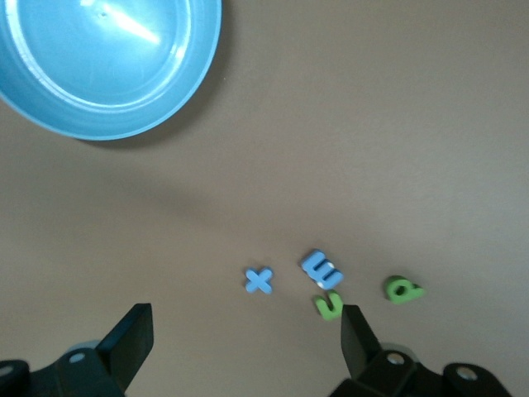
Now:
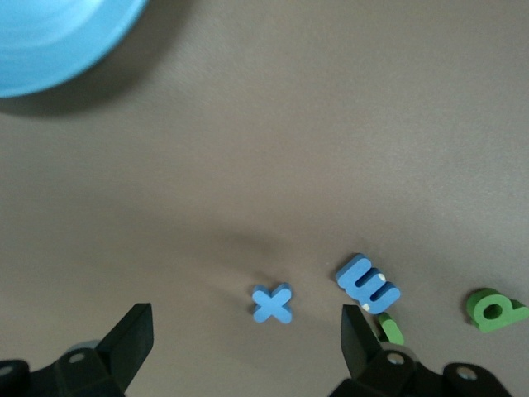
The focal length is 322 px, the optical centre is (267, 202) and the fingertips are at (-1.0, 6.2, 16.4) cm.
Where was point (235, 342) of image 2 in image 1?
[232, 306]
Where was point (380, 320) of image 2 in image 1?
[329, 293]
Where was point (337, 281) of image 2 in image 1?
[302, 266]
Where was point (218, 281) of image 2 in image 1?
[223, 263]
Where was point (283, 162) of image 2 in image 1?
[271, 186]
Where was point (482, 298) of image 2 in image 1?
[394, 281]
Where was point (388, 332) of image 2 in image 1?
[333, 302]
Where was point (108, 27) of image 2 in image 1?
[172, 104]
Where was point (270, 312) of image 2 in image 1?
[258, 286]
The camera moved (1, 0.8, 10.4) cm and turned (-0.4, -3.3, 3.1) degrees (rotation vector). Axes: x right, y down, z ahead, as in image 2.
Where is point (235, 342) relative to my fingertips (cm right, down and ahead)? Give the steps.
Same point in image 1: (232, 306)
Lens distortion: small
Without the rotation = (232, 306) rotated by (0.4, 3.3, -3.1) degrees = (256, 304)
Disparity in y = 304 − 342 = -38 px
Pixels from centre = 304 − 202 = 102 px
Depth = (focal length × move down − pixels from centre × move ahead) / disparity = (322 × 0.8 − 102 × 10.4) / (-38) = (257.6 − 1060.8) / (-38) = -803.2 / (-38) = 21.1 cm
Right of the camera = (x − centre x) × depth / focal length = (235 − 267) × 21.1 / 322 = -2.1 cm
Down from the camera = (y − centre y) × depth / focal length = (342 − 202) × 21.1 / 322 = 9.2 cm
From the fingertips = (right, down, depth) − fingertips = (-2.1, 9.2, 21.1) − (-1.0, 6.2, 16.4) = (-1.1, 3.0, 4.7) cm
Would closing now pinch that exact spot? no
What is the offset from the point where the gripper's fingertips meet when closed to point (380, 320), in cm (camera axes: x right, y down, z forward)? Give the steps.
Same point in image 1: (329, 293)
Lens distortion: small
Without the rotation = (329, 293) rotated by (0.4, 3.3, -3.1) degrees = (353, 288)
Disparity in y = 288 − 320 = -32 px
Pixels from centre = 288 − 202 = 86 px
Depth = (focal length × move down − pixels from centre × move ahead) / disparity = (322 × 0.8 − 86 × 10.4) / (-32) = (257.6 − 894.4) / (-32) = -636.8 / (-32) = 19.9 cm
Right of the camera ≈ 7.1 cm
Down from the camera ≈ 7.4 cm
From the fingertips = (right, down, depth) − fingertips = (7.1, 7.4, 19.9) − (-1.0, 6.2, 16.4) = (8.1, 1.2, 3.5) cm
Would closing now pinch that exact spot? no
